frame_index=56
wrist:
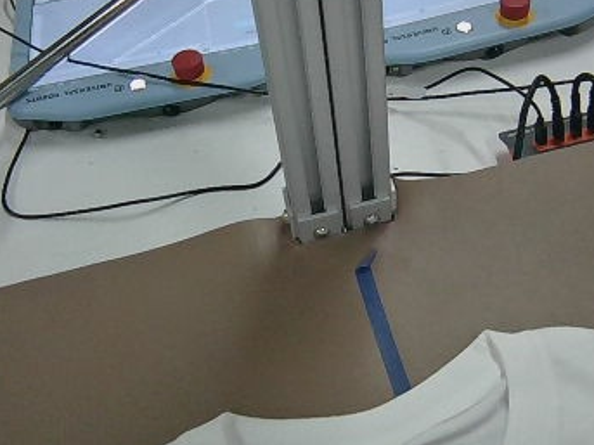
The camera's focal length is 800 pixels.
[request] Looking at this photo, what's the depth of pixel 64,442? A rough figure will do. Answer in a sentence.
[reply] By my estimate, pixel 64,442 is 44 cm from the camera.
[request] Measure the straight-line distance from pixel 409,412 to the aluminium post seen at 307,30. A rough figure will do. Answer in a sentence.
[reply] The distance separating pixel 409,412 and the aluminium post seen at 307,30 is roughly 20 cm.
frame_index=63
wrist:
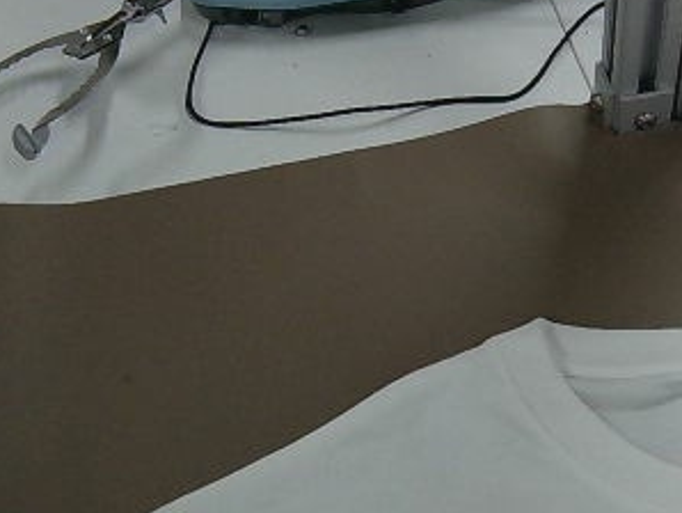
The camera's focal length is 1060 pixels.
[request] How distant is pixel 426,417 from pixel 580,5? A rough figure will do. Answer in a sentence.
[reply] The straight-line distance between pixel 580,5 and pixel 426,417 is 44 cm.
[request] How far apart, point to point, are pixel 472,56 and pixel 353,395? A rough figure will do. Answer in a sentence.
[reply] The vector from pixel 472,56 to pixel 353,395 has a length of 38 cm.
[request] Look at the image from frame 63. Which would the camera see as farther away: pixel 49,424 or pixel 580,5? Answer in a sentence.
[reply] Of pixel 49,424 and pixel 580,5, the one farther from the camera is pixel 580,5.
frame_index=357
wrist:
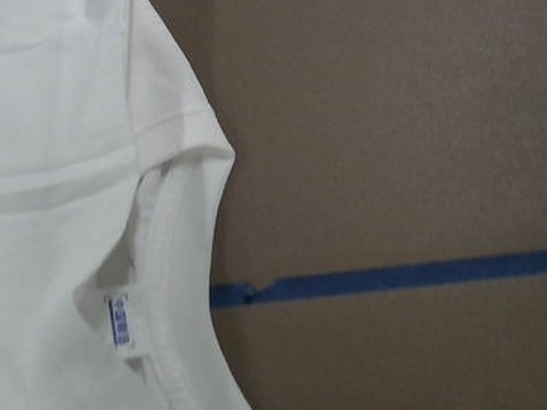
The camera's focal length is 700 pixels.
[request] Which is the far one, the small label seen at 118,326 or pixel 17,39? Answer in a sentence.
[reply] As for the small label seen at 118,326 and pixel 17,39, the farther away is pixel 17,39.
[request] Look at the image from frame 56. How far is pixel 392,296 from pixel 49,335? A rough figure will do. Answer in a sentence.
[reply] Taking depth into account, pixel 392,296 and pixel 49,335 are 21 cm apart.
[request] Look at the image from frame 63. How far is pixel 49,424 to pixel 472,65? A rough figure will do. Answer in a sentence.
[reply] A straight line from pixel 49,424 to pixel 472,65 would be 41 cm long.
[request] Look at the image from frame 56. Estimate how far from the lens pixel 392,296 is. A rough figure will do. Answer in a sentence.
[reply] Looking through the camera, pixel 392,296 is about 47 cm away.
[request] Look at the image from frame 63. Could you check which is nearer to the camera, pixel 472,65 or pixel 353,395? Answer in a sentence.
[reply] Between pixel 472,65 and pixel 353,395, the one closer to the camera is pixel 353,395.
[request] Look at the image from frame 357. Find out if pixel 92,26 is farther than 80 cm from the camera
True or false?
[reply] false
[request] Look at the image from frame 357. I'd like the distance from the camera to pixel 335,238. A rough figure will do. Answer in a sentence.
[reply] The range from the camera to pixel 335,238 is 29 cm.
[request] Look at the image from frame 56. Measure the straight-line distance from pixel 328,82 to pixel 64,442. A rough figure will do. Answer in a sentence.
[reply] In the real scene, pixel 328,82 and pixel 64,442 are separated by 24 cm, point to point.
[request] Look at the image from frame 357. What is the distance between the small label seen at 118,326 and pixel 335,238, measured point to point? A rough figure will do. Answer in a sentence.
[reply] The distance from the small label seen at 118,326 to pixel 335,238 is 10 cm.
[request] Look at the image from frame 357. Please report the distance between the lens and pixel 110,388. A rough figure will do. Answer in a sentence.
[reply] The camera's distance to pixel 110,388 comes out to 27 cm.
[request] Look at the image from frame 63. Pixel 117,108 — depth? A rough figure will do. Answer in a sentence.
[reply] Measured from the camera, pixel 117,108 is 77 cm away.
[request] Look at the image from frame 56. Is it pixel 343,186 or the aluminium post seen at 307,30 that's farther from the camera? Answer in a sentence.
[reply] When pixel 343,186 and the aluminium post seen at 307,30 are compared by camera distance, the farther is pixel 343,186.
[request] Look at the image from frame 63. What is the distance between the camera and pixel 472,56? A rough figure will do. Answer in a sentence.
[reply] Relative to the camera, pixel 472,56 sits at a depth of 75 cm.
